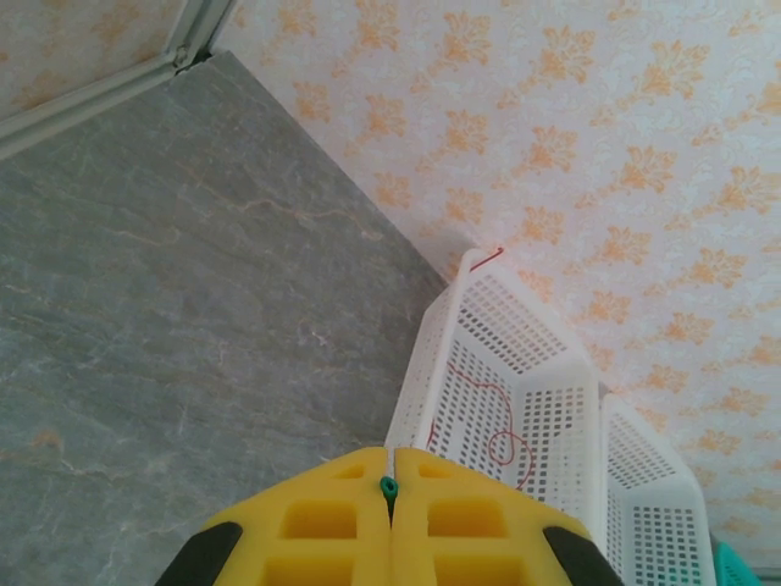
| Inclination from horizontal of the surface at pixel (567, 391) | 75° |
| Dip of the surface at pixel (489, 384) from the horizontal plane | 0° |
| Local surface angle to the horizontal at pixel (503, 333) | 76° |
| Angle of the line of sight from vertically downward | 47° |
